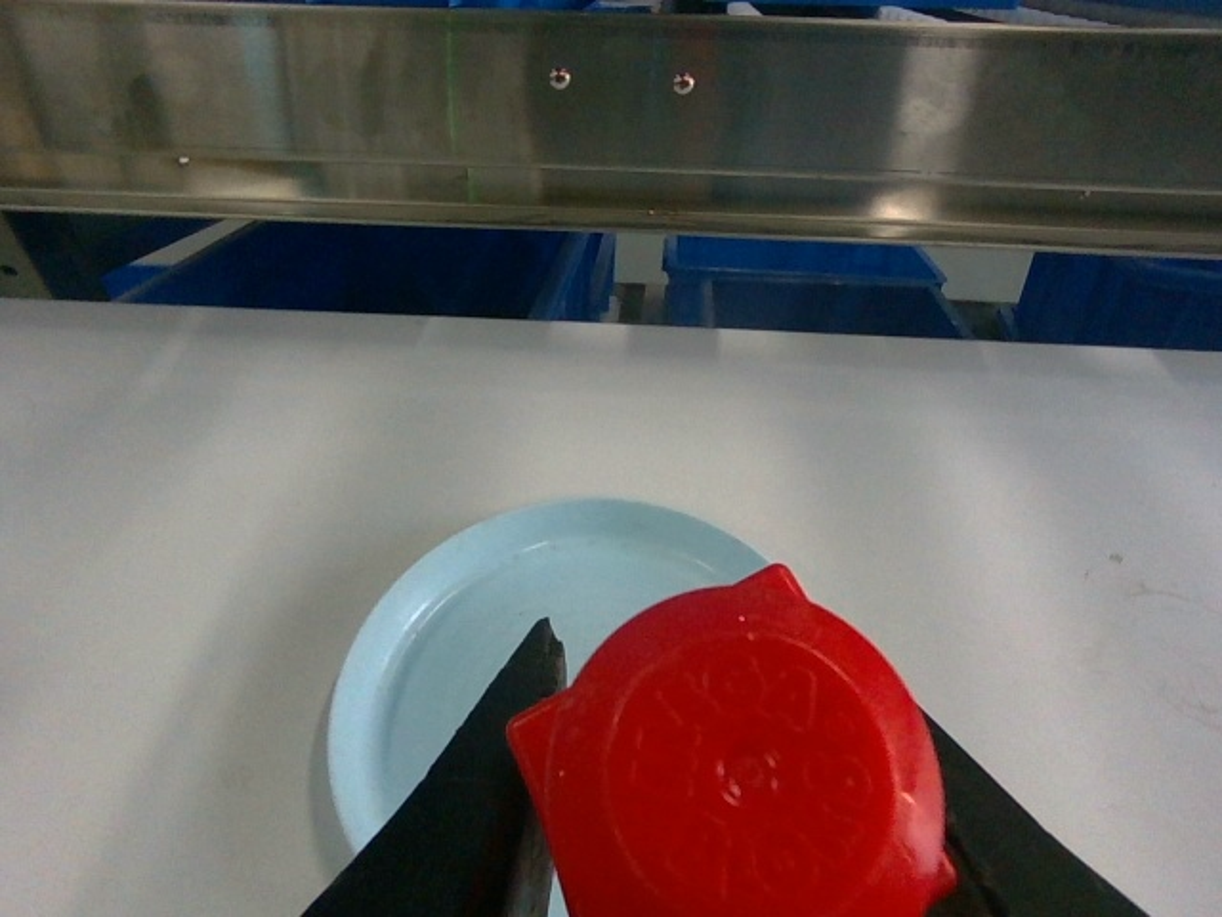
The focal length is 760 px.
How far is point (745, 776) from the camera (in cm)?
6.1
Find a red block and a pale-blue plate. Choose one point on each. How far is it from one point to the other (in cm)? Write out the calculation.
Red block: at (736, 767), depth ~ 6.2 cm
Pale-blue plate: at (430, 640), depth ~ 29.9 cm
Offset in the image plane ~ 9.5 cm
Depth offset = 29.9 - 6.2 = 23.7 cm
Distance = sqrt(offset in the image plane**2 + depth offset**2) = sqrt(9.5**2 + 23.7**2) = 25.5 cm
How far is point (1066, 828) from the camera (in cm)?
26.0
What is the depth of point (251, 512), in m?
0.360
